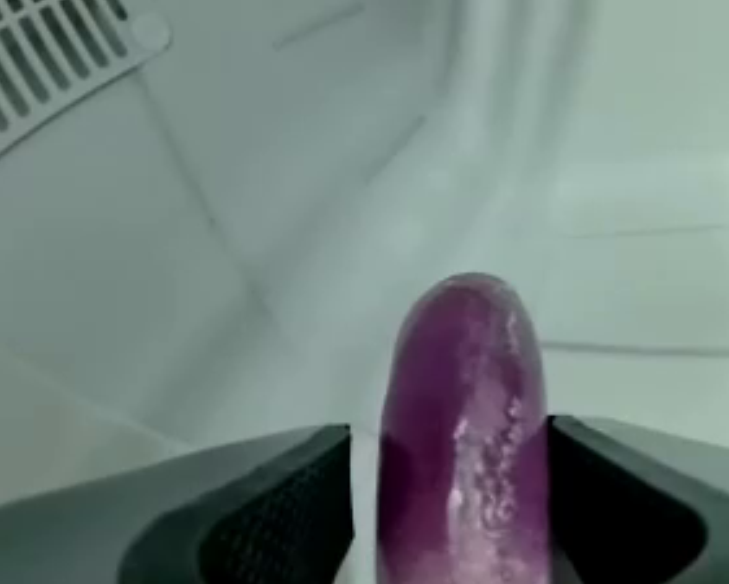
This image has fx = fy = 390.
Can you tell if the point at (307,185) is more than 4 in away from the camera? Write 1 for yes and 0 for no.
1
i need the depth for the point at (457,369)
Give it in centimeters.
about 10.1 cm
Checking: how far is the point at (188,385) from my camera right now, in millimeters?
about 110 mm
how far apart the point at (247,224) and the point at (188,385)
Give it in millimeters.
about 49 mm
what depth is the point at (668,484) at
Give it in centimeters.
about 6.4 cm
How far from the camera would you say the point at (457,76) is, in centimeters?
about 17.9 cm
